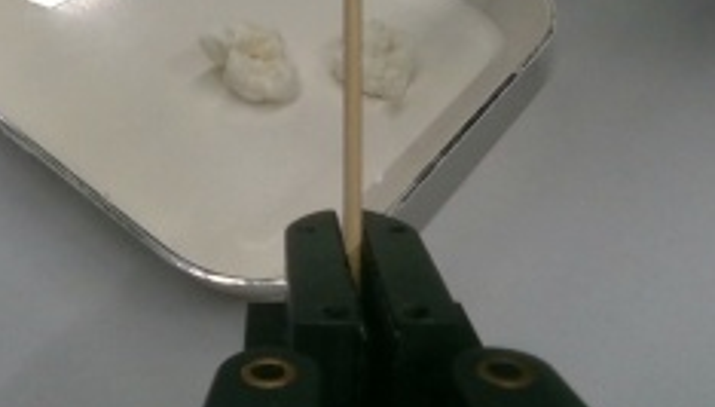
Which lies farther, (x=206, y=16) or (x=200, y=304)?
(x=206, y=16)

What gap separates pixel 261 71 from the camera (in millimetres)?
178

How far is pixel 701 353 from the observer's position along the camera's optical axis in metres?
0.17

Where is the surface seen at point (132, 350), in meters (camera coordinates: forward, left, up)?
(0.138, 0.049, -0.032)

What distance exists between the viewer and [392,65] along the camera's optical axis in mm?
190

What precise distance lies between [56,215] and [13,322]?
0.03 m

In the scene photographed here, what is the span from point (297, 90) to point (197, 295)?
6.9 centimetres

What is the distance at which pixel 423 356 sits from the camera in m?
0.07

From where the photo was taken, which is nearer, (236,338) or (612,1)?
(236,338)

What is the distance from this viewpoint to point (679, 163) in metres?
0.20

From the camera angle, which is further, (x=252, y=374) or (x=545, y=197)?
(x=545, y=197)

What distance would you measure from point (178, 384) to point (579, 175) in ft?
0.41

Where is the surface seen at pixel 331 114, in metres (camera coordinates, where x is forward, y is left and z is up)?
(0.187, 0.008, 0.025)

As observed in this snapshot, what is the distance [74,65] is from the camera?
0.18m

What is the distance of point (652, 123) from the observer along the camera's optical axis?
213 millimetres

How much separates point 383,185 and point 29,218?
0.09 meters

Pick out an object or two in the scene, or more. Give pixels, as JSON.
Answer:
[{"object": "thin wooden skewer", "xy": [352, 47]}]

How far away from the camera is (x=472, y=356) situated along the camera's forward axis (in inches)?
2.80
